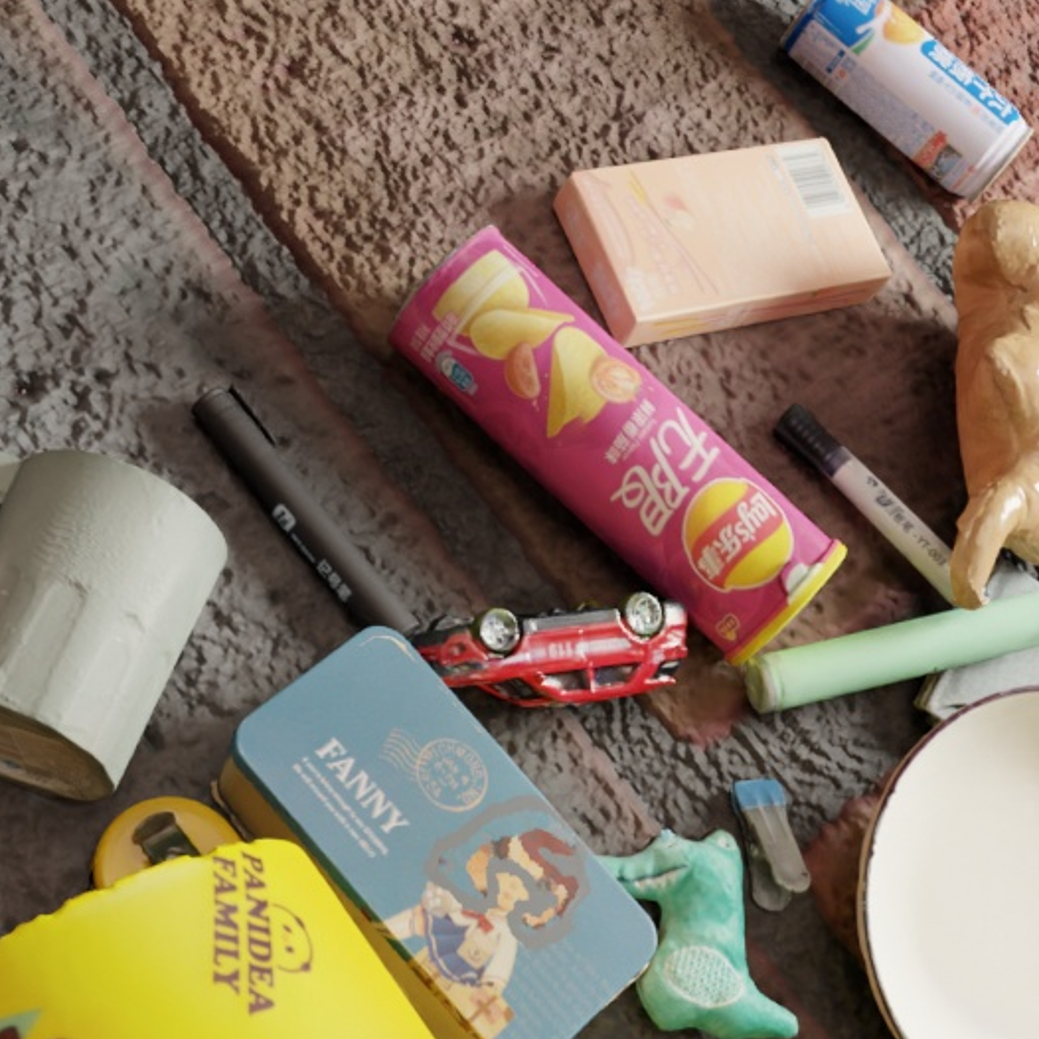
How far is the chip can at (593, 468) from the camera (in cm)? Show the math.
Edge pixels: (431, 274), (798, 616)
Physical size across the view ≈ 21.8 cm
Size in pixels = √((798 − 431)² + (616 − 274)²) = 502 px
Focal length ≈ 1810 px
Depth = focal length × physical size ÷ size in pixels = 1810 × 21.8 ÷ 502 = 78.6 cm
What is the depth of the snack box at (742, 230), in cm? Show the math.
Edge pixels: (578, 262), (862, 210)
Physical size across the view ≈ 14.2 cm
Size in pixels = √((862 − 578)² + (262 − 210)²) = 289 px
Depth = focal length × physical size ÷ size in pixels = 1810 × 14.2 ÷ 289 = 88.9 cm
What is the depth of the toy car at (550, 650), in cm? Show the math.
Edge pixels: (417, 650), (688, 620)
Physical size across the view ≈ 11.3 cm
Size in pixels = √((688 − 417)² + (650 − 620)²) = 273 px
Depth = focal length × physical size ÷ size in pixels = 1810 × 11.3 ÷ 273 = 74.9 cm
